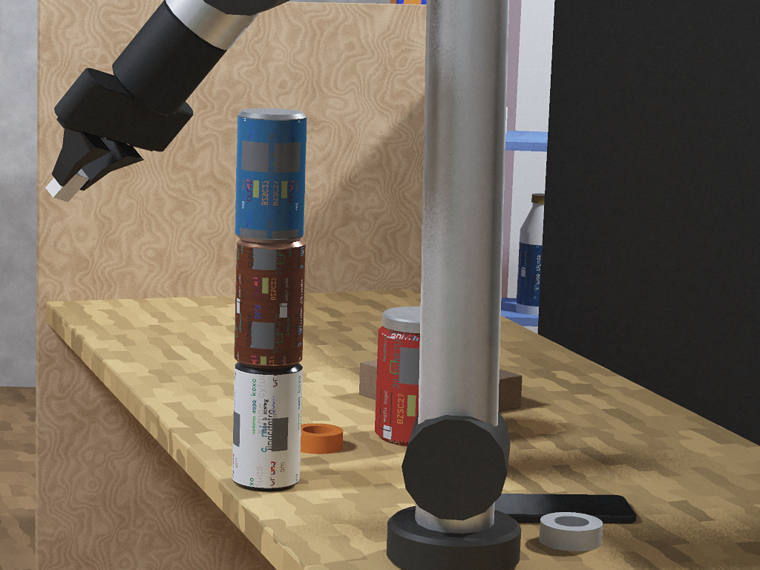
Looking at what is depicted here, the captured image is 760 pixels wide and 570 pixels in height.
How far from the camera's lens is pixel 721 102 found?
2571mm

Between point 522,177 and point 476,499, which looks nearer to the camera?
point 476,499

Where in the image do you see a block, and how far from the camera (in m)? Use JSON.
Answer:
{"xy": [68, 188], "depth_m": 1.738}

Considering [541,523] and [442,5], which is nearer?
[442,5]

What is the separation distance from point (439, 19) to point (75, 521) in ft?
4.738

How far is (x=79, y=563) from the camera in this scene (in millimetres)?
2917

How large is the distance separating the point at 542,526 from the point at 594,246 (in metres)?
1.148

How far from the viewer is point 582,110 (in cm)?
294.9

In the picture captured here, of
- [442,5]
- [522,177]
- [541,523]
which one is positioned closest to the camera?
[442,5]

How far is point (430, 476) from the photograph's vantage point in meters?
1.711

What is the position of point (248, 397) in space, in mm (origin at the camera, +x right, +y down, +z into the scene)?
(-127, 108, 1941)

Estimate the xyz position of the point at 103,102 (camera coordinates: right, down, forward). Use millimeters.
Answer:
(-228, -150, 1665)

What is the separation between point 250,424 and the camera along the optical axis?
1944 millimetres

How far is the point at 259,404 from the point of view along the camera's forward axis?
1.938m

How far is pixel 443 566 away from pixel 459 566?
14 mm

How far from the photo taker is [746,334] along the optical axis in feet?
8.300

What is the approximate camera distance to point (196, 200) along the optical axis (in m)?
2.876

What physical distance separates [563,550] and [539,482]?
0.218 metres
